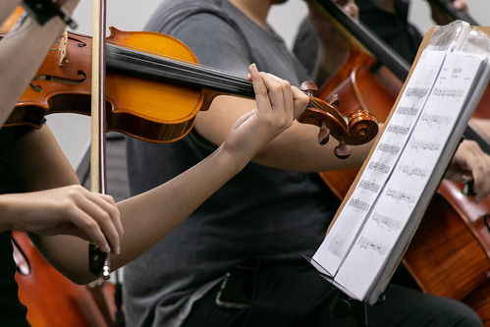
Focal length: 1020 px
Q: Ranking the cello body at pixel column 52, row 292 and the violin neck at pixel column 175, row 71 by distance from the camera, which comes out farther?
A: The cello body
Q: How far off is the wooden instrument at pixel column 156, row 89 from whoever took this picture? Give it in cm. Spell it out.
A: One hundred thirty-three centimetres
